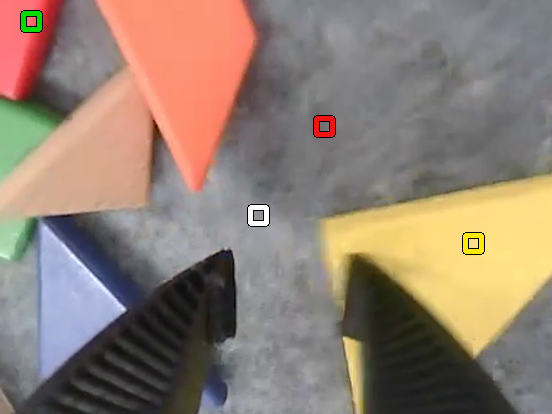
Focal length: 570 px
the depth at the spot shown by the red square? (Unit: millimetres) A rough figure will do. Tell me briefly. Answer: It's roughly 128 mm from the lens.
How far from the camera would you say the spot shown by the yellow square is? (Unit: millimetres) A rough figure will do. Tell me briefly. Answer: 131 mm, roughly.
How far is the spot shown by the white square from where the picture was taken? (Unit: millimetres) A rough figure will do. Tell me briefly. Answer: I'd say 137 mm.
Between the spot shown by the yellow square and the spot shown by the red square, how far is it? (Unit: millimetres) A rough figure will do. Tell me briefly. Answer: Straight line: 43 mm.
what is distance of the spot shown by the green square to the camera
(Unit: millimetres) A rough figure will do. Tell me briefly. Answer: 118 mm.
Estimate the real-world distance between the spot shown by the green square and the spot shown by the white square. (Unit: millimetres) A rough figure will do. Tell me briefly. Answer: My estimate is 66 mm.
